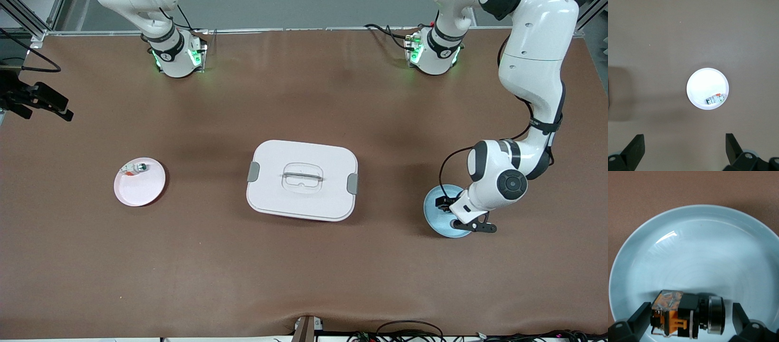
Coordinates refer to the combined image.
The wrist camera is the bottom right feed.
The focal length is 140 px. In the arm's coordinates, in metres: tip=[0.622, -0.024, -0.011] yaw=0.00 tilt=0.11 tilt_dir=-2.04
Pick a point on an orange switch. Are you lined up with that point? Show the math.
Orange switch: pixel (687, 316)
Going straight down, the gripper lands at: (691, 310)
Offset right in the picture ≈ 0.001 m
Offset up in the picture ≈ 0.019 m, ignoring height (the point only appears below the landing spot because of the viewpoint)
Picture right, in the arm's axes = (cos(yaw), sin(yaw)) = (cos(0.00), sin(0.00)) = (1.000, 0.000)
Picture up, in the arm's axes = (-sin(yaw), cos(yaw)) = (0.000, 1.000)
Move = offset right × picture right + offset up × picture up = 0.001 × (1.000, 0.000) + 0.019 × (0.000, 1.000) = (0.001, 0.019) m
Target = tip + move = (0.622, -0.024) + (0.001, 0.019) = (0.623, -0.005) m
Distance to move = √(0.001² + 0.019²) = 0.019 m
Lined up (within 0.02 m)? 0.019 < 0.02, so yes
